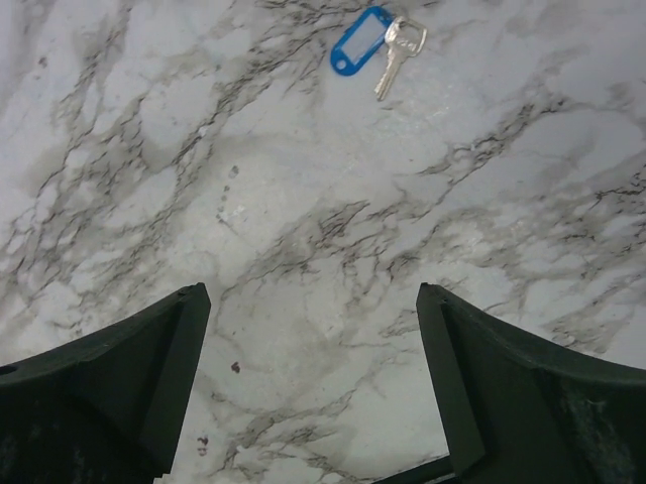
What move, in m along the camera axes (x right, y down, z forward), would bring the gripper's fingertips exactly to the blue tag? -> 0.029, -0.154, 0.110
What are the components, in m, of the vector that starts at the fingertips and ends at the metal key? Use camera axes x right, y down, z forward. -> 0.056, -0.149, 0.109
